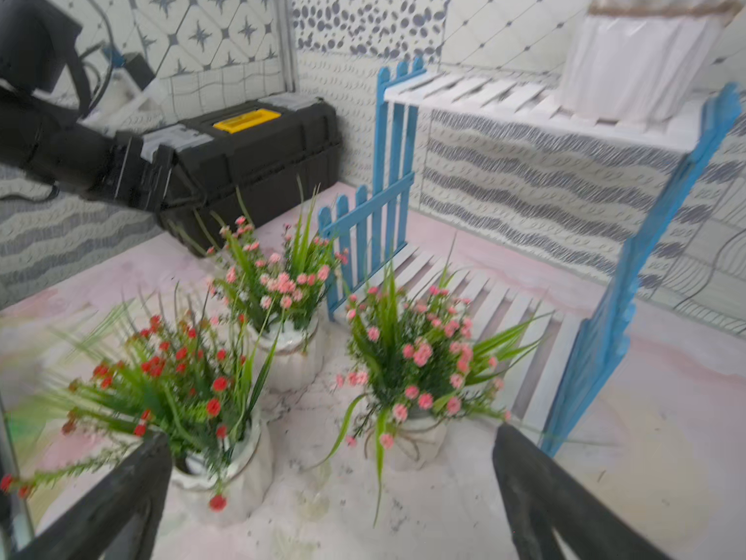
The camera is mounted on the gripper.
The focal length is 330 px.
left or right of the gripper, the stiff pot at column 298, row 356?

Left, that's it.

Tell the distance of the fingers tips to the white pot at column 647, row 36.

I estimate 33.7 centimetres.

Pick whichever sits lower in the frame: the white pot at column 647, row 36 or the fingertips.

In the frame, the fingertips appear lower than the white pot at column 647, row 36.

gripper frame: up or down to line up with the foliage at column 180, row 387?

In the gripper frame, pointing straight at the foliage at column 180, row 387 requires the gripper to move down.

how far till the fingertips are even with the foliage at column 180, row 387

Still 12.6 centimetres.

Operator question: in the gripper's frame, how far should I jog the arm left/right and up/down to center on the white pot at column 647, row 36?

Shift 22.8 centimetres right and 11.7 centimetres up.

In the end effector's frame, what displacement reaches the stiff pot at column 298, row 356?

Move the gripper 3.6 centimetres left, 17.2 centimetres down and 22.8 centimetres forward.

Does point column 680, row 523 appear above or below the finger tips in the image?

Point column 680, row 523 appears below the finger tips in the image.

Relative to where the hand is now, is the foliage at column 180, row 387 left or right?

From what I can see, left.

